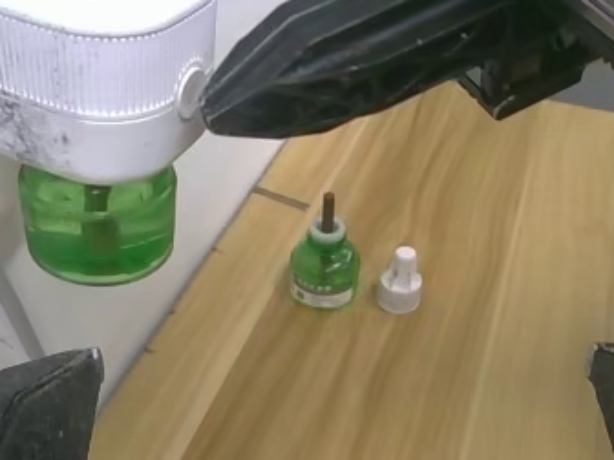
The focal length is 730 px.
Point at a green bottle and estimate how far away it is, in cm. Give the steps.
Location: (324, 260)
Edge pixels: (325, 198), (325, 309)
Apparent span = 309 − 198 = 111 px
True span ≈ 6.8 cm
Distance = focal length × true span ÷ apparent span = 730 × 6.8 ÷ 111 = 44.7 cm
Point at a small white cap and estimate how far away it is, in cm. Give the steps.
Location: (397, 291)
Edge pixels: (400, 247), (400, 313)
Apparent span = 313 − 247 = 66 px
True span ≈ 4.1 cm
Distance = focal length × true span ÷ apparent span = 730 × 4.1 ÷ 66 = 45.3 cm
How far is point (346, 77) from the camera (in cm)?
16.5
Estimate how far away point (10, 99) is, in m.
0.178
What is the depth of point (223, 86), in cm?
17.2
